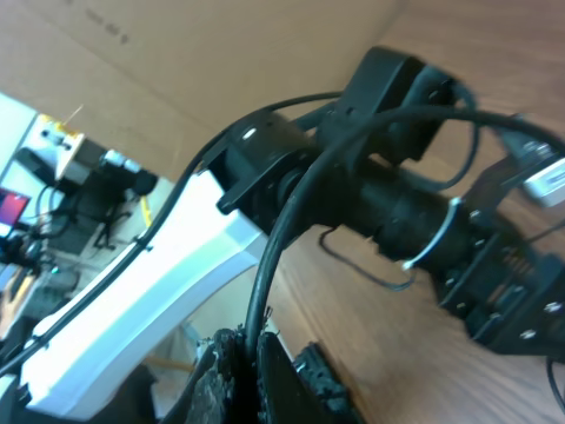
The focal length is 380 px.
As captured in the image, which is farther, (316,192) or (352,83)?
(352,83)

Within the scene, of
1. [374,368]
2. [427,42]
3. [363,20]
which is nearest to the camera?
[374,368]

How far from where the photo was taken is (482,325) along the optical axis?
24.3 centimetres

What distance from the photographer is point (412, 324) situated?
0.57 meters

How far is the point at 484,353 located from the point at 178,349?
2129 mm

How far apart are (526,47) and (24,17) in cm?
80.7

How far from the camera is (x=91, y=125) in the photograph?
711 millimetres

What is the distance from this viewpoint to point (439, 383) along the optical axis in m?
0.52

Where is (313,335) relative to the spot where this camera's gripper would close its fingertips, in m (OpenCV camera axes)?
(0.061, 0.182, 0.584)

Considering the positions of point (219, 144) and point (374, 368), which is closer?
point (219, 144)

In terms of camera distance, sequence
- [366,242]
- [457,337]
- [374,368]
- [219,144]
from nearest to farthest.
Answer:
1. [219,144]
2. [457,337]
3. [374,368]
4. [366,242]

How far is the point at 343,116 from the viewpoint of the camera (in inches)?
10.50

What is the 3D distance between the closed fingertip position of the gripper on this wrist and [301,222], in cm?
15.0

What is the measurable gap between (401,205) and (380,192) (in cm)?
1.7

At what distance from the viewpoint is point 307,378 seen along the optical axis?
0.62 metres

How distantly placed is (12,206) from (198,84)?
306.8cm

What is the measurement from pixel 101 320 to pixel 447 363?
1.494 ft

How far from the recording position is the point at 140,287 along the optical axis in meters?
0.23

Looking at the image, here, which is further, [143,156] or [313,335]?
[143,156]

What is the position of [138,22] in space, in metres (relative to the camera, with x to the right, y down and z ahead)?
(-0.259, -0.340, 0.664)

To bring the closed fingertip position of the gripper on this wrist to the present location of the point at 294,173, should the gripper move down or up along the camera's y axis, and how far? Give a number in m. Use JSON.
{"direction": "up", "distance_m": 0.056}

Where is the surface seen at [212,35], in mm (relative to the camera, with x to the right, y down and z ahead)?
(-137, -342, 730)

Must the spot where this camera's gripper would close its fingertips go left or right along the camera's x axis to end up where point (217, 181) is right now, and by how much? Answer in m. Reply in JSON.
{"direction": "left", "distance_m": 0.035}

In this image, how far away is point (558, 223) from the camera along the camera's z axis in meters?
0.50

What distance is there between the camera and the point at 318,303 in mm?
700

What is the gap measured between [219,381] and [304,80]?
85.6cm

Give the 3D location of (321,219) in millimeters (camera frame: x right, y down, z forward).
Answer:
(25, 5, 248)
